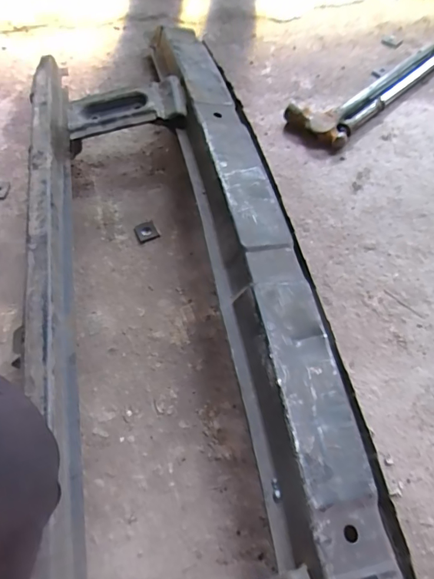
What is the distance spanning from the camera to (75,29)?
0.987 m

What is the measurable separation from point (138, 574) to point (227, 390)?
21.9 cm

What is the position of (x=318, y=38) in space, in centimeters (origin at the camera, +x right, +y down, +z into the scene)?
(22.2, -55.0, 95.0)

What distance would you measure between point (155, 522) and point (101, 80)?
0.830 m

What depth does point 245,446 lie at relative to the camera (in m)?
0.510

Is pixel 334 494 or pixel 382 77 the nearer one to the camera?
pixel 334 494

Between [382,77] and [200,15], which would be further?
[200,15]

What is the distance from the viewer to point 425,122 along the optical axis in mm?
789

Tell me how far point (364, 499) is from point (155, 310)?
1.159 ft

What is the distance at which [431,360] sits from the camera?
553 mm

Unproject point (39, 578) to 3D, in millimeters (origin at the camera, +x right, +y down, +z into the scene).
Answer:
(-155, 251, 369)

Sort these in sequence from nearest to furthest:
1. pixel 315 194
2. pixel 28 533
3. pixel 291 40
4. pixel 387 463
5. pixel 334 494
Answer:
pixel 28 533, pixel 334 494, pixel 387 463, pixel 315 194, pixel 291 40

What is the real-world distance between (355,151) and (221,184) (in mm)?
325

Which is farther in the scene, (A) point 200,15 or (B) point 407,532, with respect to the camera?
(A) point 200,15

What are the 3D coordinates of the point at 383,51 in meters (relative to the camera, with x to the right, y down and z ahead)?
(0.349, -0.498, 0.907)

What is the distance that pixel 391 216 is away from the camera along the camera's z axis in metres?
0.685

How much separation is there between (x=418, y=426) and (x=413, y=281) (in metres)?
0.209

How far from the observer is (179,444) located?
20.24 inches

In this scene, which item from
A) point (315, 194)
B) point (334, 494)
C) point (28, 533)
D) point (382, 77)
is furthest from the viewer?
point (382, 77)

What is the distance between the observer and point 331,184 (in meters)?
0.719

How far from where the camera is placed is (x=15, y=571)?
0.286 metres

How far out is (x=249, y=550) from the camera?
1.510ft

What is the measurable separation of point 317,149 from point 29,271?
51.4 centimetres
